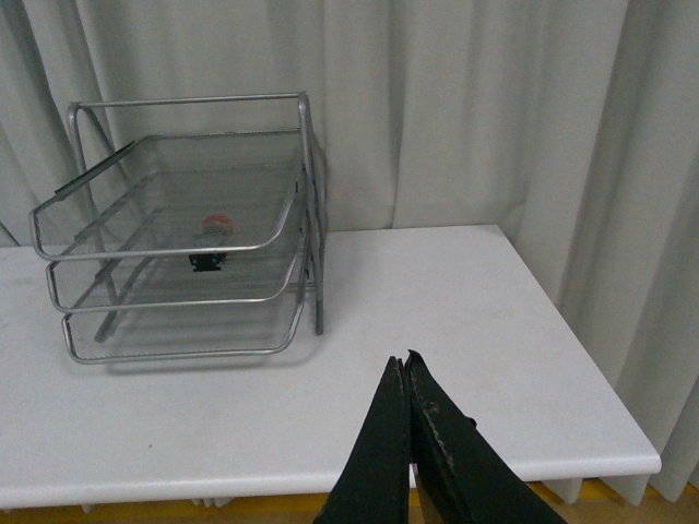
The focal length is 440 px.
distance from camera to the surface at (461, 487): 2.4 inches
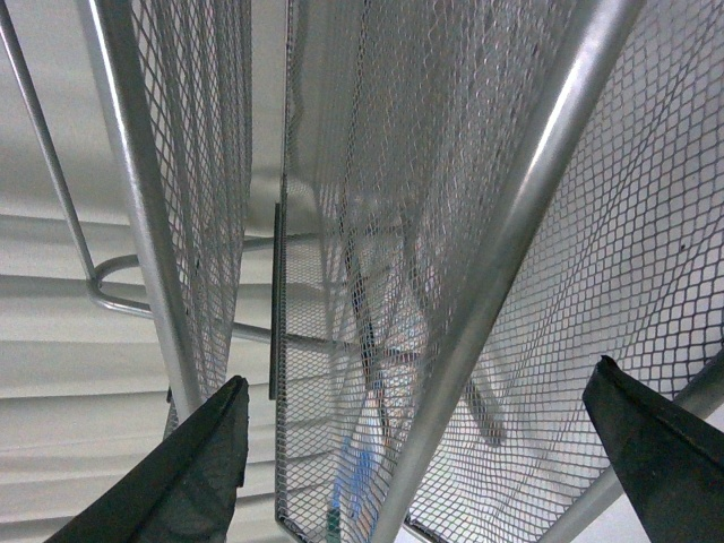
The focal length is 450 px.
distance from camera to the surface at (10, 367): 21.5 inches
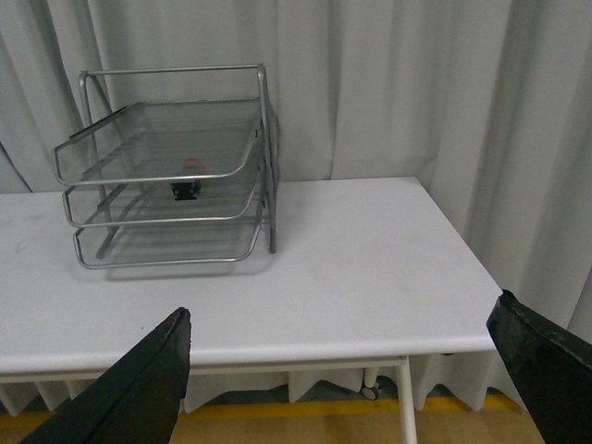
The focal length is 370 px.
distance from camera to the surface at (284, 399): 47.5 inches
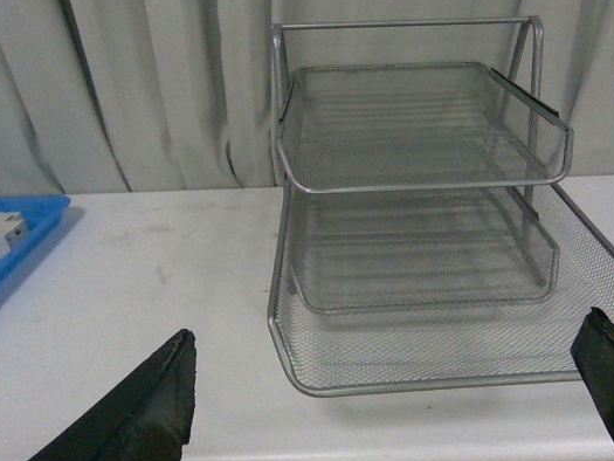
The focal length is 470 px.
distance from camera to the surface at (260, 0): 23.1 inches
